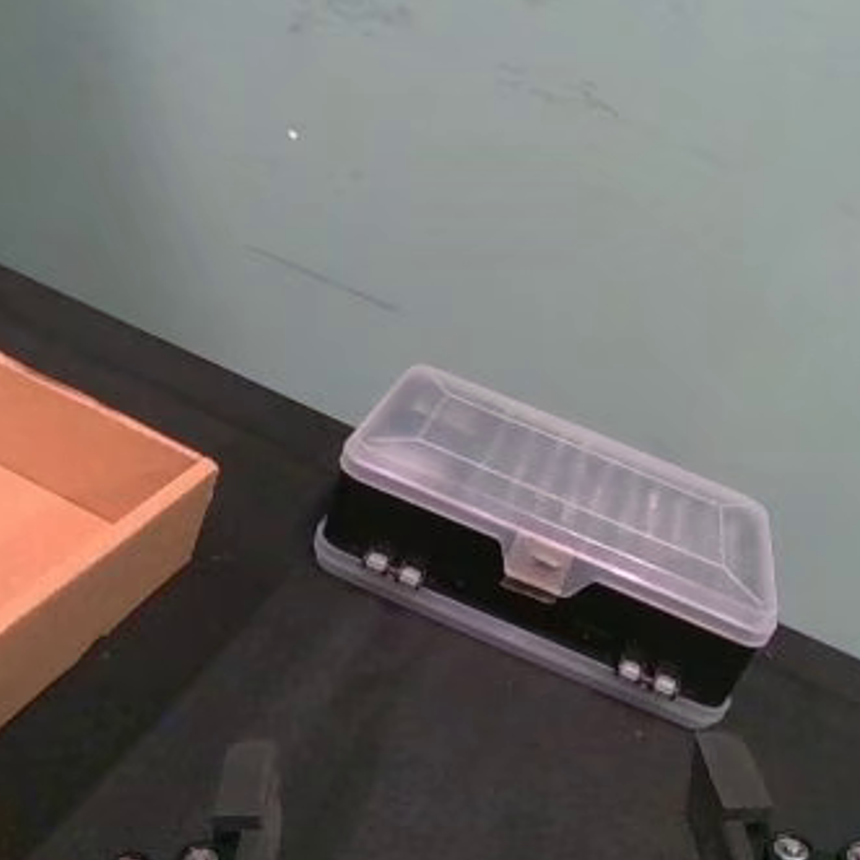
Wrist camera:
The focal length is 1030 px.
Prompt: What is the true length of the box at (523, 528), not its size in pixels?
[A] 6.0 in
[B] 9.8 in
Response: A

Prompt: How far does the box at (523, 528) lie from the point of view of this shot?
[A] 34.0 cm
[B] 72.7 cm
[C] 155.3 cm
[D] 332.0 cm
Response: A

